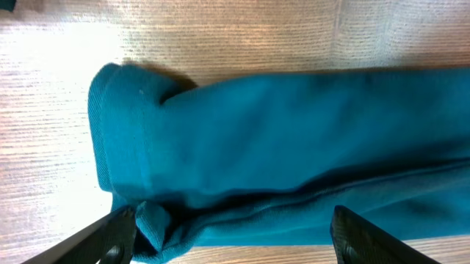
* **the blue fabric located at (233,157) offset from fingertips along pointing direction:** 59 millimetres.
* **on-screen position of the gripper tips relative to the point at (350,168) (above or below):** Below.
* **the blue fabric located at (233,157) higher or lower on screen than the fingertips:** Higher.
